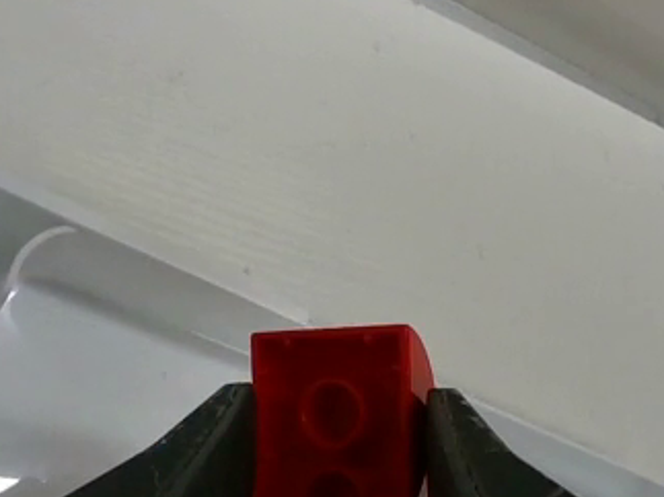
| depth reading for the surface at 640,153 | 40 cm. |
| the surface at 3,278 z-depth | 22 cm. |
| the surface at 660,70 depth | 41 cm. |
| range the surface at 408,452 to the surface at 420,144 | 20 cm. |
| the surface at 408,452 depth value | 14 cm. |
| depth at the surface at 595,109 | 40 cm. |
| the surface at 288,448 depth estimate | 14 cm. |
